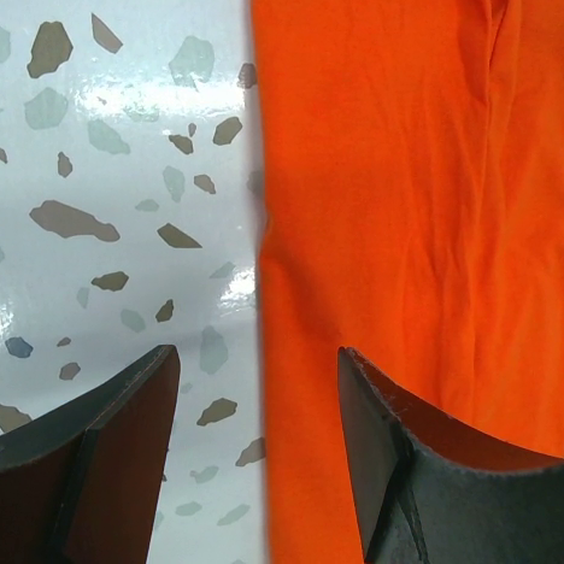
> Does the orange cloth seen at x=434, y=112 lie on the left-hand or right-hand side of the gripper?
right
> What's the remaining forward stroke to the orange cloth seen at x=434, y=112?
4.6 in
